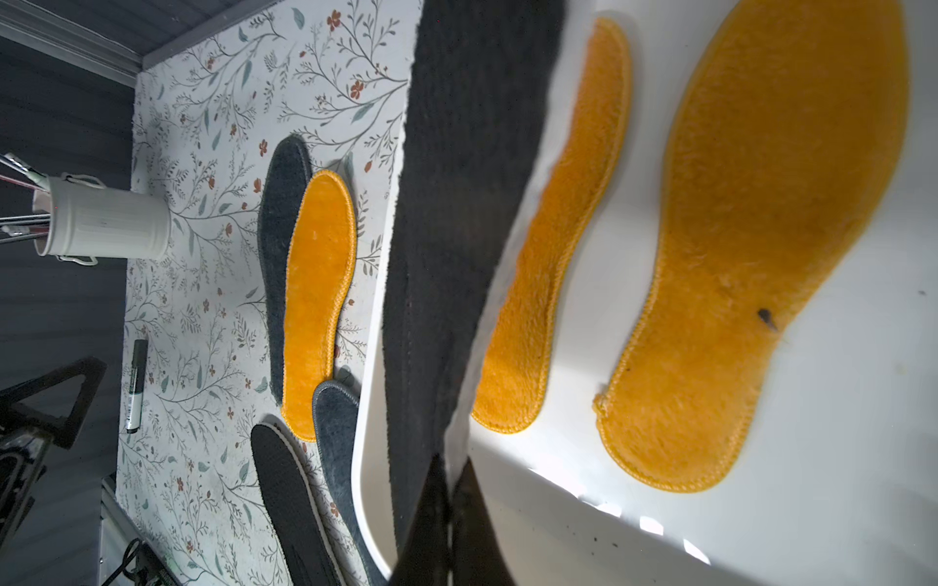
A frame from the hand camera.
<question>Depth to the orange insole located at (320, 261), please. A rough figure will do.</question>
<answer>12 in</answer>
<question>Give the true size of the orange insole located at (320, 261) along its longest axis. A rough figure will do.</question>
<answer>9 in</answer>
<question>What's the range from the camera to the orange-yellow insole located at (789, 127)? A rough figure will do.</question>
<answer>6 in</answer>
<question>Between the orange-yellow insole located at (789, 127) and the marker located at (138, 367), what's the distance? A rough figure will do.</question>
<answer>30 in</answer>
